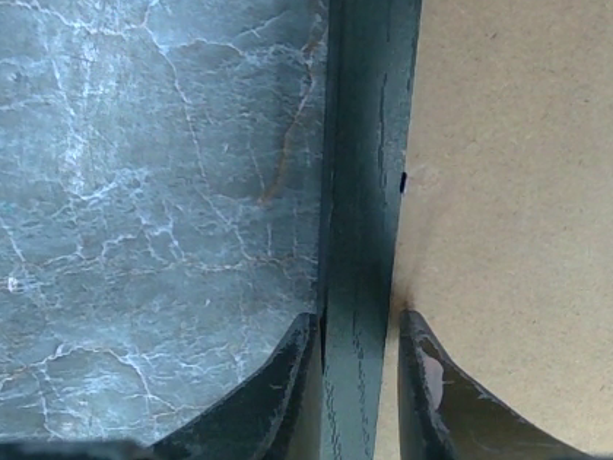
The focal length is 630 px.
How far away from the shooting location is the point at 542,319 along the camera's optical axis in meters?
0.148

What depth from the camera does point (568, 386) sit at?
159 mm

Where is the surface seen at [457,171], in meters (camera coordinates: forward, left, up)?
(0.130, -0.032, 0.012)

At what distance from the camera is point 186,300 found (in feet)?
0.497

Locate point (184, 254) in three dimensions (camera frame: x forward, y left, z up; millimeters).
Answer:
(146, 27, -6)

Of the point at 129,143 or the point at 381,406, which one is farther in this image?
the point at 129,143

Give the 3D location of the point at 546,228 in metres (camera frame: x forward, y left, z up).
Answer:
(0.137, -0.054, 0.000)

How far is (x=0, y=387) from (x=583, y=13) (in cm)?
15.6

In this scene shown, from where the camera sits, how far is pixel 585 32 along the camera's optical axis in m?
0.117

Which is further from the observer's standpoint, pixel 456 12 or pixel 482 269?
pixel 482 269

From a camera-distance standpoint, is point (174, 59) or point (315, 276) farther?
point (315, 276)

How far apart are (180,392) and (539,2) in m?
0.123

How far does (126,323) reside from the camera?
6.05 inches

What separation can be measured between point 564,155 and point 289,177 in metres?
0.059

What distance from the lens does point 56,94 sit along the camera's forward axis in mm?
129

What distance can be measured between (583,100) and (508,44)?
0.020 m

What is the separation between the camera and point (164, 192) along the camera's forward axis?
13.9 cm

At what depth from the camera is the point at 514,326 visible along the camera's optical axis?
0.488ft

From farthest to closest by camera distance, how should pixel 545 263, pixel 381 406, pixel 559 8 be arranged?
pixel 545 263 > pixel 559 8 > pixel 381 406

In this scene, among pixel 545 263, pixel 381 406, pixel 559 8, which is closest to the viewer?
pixel 381 406

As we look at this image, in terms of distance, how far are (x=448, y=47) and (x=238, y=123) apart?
0.045m

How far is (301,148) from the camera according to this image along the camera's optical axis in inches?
5.36

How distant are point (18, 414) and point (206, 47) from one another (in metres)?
0.104
